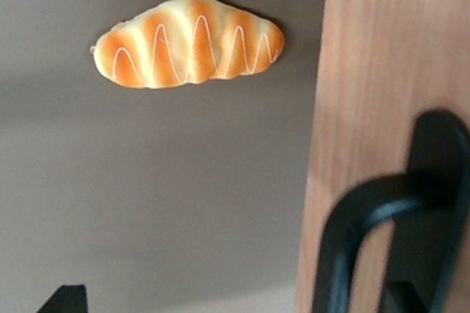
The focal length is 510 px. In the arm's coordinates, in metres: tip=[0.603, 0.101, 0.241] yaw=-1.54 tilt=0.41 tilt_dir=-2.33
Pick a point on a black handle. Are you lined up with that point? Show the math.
Black handle: pixel (334, 287)
Going straight down, the gripper lands at: (161, 54)
Gap right in the image: about 0.026 m
Gap up in the image: about 0.005 m (as if seen from straight overhead; perspective puts the point's pixel below the landing spot)
Image right, in the arm's axes = (cos(yaw), sin(yaw)) = (cos(-1.54), sin(-1.54)) = (0.031, -1.000)
Image up, in the arm's axes = (-sin(yaw), cos(yaw)) = (1.000, 0.031)
Move = gap right * image right + gap up * image up = 0.026 * (0.031, -1.000) + 0.005 * (1.000, 0.031) = (0.006, -0.026) m
Target = tip + move = (0.603, 0.101) + (0.006, -0.026) = (0.609, 0.075) m
Length of the move = sqrt(0.006^2 + (-0.026)^2) = 0.027 m
Lined up (within 0.02 m)? 0.027 >= 0.02, so no
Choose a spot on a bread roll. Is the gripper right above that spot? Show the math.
Bread roll: pixel (191, 43)
Going straight down, the gripper lands at: (161, 54)
Gap right in the image: about 0.021 m
Gap up in the image: about 0.005 m
Image right, in the arm's axes = (cos(yaw), sin(yaw)) = (cos(-1.54), sin(-1.54)) = (0.031, -1.000)
Image up, in the arm's axes = (-sin(yaw), cos(yaw)) = (1.000, 0.031)
Move = gap right * image right + gap up * image up = 0.021 * (0.031, -1.000) + 0.005 * (1.000, 0.031) = (0.006, -0.021) m
Target = tip + move = (0.603, 0.101) + (0.006, -0.021) = (0.609, 0.080) m
Length of the move = sqrt(0.006^2 + (-0.021)^2) = 0.022 m
Lined up (within 0.02 m)? 0.022 >= 0.02, so no
